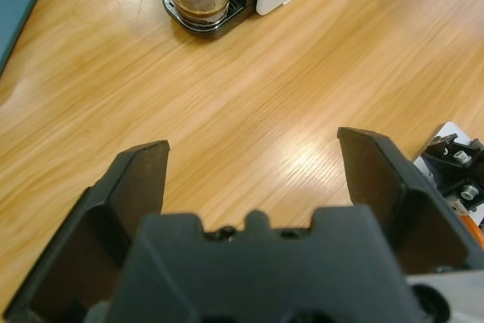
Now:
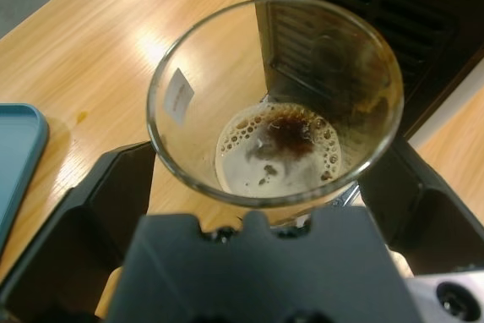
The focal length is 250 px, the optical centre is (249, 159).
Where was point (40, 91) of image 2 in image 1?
out of view
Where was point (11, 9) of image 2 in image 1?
out of view
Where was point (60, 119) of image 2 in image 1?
out of view
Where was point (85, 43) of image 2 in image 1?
out of view
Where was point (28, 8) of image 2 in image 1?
out of view
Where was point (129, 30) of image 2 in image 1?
out of view
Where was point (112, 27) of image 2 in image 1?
out of view
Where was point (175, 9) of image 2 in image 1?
out of view
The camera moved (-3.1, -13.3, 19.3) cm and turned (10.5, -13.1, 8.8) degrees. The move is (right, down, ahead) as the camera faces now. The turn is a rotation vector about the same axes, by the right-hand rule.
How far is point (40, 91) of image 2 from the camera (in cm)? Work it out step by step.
In image 1: out of view, so can't triangulate
Depth by eye: about 24.0 cm
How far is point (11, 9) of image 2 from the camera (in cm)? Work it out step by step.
In image 1: out of view, so can't triangulate
Depth by eye: about 162.7 cm
